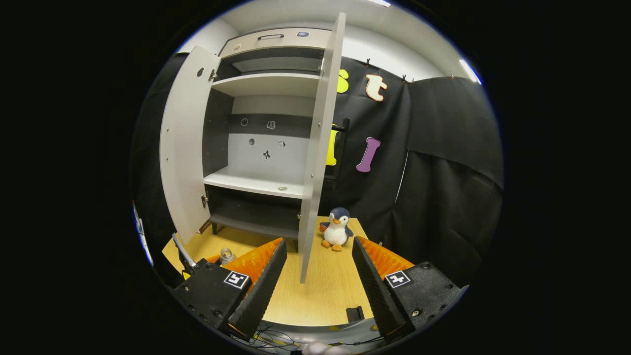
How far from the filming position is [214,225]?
24.61 inches

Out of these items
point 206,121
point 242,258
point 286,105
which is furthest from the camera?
point 286,105

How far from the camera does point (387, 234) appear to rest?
1259mm

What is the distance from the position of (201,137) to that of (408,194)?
1431mm

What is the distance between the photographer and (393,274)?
0.068 metres

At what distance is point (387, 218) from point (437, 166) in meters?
0.743

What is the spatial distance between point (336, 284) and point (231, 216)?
589 millimetres

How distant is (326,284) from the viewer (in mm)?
462

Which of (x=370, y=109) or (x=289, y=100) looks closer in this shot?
(x=289, y=100)

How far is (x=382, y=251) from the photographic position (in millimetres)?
110

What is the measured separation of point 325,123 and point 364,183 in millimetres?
1015

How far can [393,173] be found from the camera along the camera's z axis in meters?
1.121

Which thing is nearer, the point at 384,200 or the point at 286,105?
the point at 286,105

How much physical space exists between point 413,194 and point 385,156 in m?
0.415

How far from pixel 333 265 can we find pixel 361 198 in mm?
760

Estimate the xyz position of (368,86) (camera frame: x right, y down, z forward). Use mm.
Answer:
(413, -916, 815)

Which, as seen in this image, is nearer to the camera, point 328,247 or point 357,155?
point 328,247

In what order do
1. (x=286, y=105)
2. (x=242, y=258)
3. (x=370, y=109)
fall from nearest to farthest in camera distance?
(x=242, y=258), (x=286, y=105), (x=370, y=109)

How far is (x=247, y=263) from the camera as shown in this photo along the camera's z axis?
0.095 m

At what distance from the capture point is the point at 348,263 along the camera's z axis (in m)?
0.590

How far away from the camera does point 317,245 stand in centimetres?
70.1

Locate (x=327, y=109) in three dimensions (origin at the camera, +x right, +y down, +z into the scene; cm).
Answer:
(1.9, -14.4, 20.4)

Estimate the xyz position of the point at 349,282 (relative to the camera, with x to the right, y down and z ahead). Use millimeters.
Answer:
(138, 431, 478)
